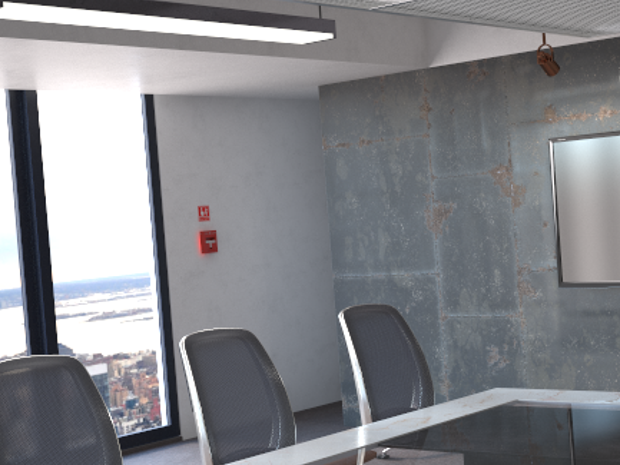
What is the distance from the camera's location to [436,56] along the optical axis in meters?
8.72

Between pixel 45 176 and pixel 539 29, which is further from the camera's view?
pixel 45 176

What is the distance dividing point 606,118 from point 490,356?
180cm

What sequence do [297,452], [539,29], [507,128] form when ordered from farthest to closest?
[507,128] → [539,29] → [297,452]

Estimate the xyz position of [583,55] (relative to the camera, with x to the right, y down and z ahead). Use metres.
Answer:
(1.72, -1.12, 7.99)

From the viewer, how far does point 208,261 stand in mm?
9670

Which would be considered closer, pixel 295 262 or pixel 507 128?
pixel 507 128

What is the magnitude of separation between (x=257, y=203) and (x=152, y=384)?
69.2 inches

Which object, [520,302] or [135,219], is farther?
[135,219]

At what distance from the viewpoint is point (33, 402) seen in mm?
4265

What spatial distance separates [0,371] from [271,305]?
596 cm

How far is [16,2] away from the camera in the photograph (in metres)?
4.88

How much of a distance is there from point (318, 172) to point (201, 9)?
513cm

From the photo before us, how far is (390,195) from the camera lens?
9040 millimetres

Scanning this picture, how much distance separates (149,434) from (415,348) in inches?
155

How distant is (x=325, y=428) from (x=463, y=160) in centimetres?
229

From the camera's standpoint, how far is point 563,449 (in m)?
4.14

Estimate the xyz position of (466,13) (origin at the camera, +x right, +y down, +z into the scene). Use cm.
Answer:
(61, -85, 493)

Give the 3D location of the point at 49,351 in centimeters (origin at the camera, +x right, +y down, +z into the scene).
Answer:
(-175, 80, 853)

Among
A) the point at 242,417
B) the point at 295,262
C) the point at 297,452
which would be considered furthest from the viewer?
the point at 295,262

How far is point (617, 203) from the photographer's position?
7756mm

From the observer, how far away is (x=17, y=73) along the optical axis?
7.48m

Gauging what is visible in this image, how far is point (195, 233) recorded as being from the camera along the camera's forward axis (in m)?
9.59
